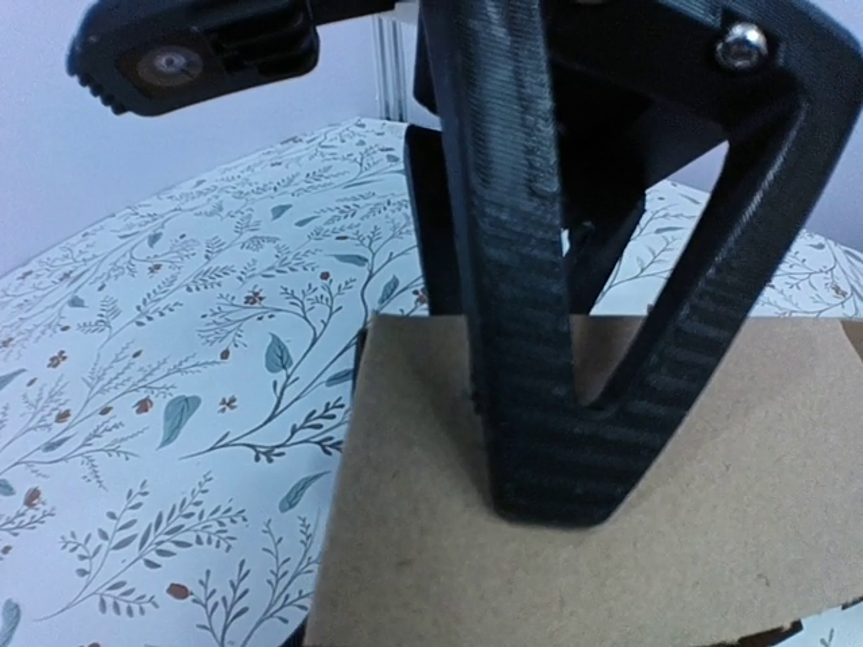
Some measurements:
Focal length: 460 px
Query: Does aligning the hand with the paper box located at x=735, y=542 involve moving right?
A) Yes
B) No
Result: A) Yes
